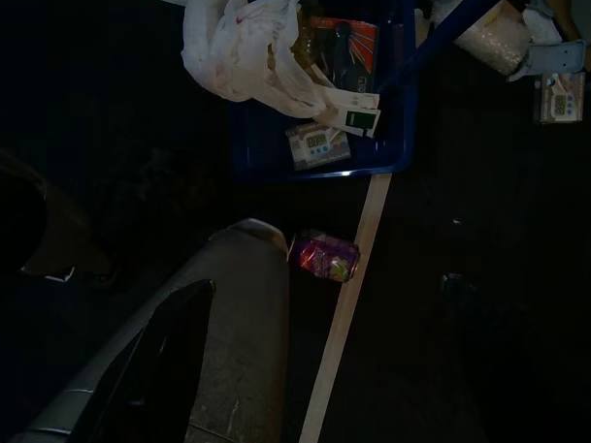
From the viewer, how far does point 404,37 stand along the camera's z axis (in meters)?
0.513

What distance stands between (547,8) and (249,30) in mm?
456

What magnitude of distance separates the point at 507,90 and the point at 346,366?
521mm

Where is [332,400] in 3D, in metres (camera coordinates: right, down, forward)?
(0.064, 0.309, 0.667)

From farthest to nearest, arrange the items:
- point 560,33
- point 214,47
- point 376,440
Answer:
point 376,440 → point 560,33 → point 214,47

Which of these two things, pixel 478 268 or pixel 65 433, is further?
pixel 478 268

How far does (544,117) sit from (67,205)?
2.160 feet

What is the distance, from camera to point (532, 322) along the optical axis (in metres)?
0.079

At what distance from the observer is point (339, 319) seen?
0.649m

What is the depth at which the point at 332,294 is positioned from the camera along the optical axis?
0.647 metres

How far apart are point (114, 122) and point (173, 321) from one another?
645 mm

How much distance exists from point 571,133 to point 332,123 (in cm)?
39.0

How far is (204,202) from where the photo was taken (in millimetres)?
629

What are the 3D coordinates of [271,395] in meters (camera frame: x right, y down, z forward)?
(-0.009, 0.061, 0.136)

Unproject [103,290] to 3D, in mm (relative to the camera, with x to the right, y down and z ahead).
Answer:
(-318, 114, 637)

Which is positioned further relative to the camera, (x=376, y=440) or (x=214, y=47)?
(x=376, y=440)

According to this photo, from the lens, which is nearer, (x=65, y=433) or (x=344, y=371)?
(x=65, y=433)

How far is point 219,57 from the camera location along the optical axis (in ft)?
1.708

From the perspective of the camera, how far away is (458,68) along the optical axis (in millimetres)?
603

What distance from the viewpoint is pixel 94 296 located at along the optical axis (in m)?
0.646

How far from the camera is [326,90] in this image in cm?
50.9

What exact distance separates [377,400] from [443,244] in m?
0.292

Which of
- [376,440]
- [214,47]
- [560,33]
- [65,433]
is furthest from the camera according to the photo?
[376,440]
